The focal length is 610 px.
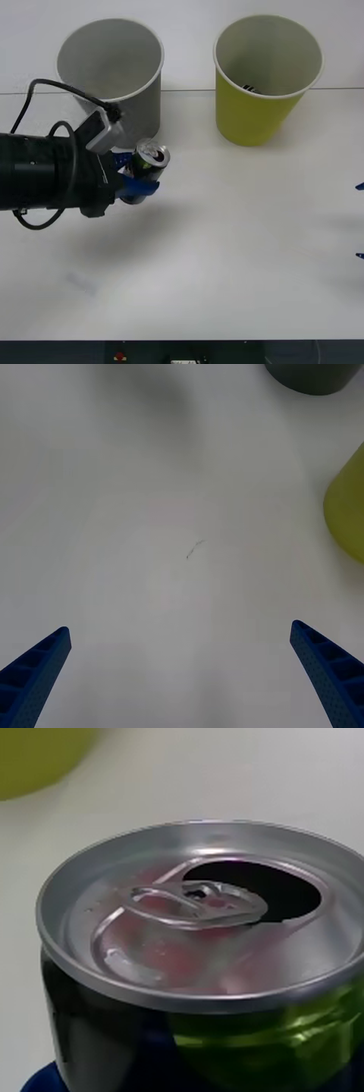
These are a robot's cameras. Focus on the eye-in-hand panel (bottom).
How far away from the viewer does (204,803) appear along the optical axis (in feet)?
1.41

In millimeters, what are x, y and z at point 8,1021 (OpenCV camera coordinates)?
(-96, 62, 354)

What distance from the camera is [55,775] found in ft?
1.37

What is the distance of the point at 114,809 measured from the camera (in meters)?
0.42

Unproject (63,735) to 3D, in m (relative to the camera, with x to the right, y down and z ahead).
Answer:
(-0.074, -0.109, 0.379)

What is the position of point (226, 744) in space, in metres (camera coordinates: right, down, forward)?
(0.034, -0.126, 0.456)

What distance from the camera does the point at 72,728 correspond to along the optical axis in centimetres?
38.3

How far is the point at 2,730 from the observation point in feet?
1.12

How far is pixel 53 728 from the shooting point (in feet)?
1.20

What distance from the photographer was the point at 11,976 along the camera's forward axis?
366 mm

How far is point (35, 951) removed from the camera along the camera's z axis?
1.223 feet

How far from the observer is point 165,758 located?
0.45 metres
